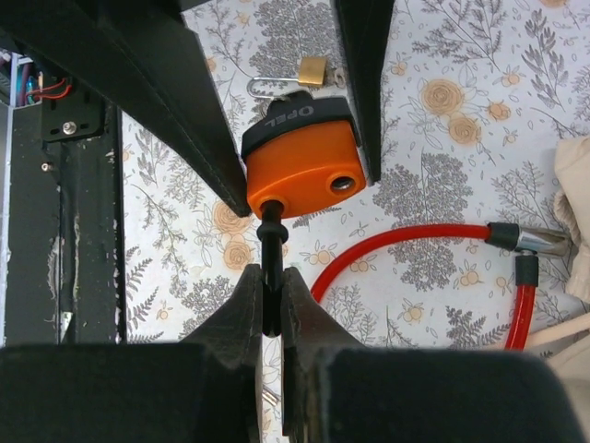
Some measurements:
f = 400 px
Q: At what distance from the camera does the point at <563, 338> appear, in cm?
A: 33.7 cm
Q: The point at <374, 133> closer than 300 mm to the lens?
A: yes
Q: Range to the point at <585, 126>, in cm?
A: 38.4 cm
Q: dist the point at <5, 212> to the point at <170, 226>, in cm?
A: 18.6 cm
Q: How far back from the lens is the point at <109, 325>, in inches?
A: 14.8 in
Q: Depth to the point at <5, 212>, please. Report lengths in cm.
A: 41.0 cm
